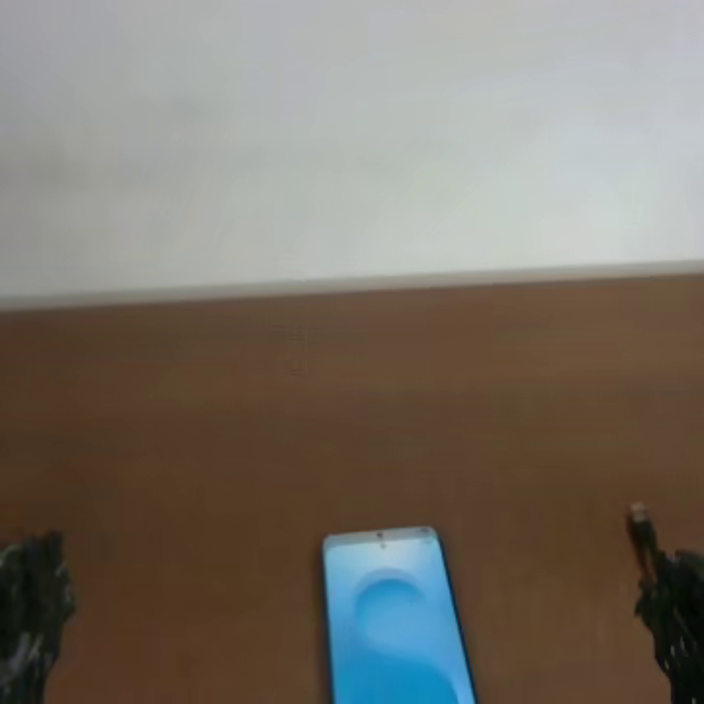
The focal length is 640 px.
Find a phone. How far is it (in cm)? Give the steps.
Position in the image: (396, 642)
Edges: (330, 623), (456, 614)
Size in pixels = √((456 - 330)² + (623 - 614)²) = 126 px
Real size ≈ 7.3 cm
Distance from the camera = focal length · real size / size in pixels = 640 · 7.3 / 126 = 37.1 cm
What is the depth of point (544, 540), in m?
0.412
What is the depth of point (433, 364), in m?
0.536
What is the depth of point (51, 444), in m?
0.460
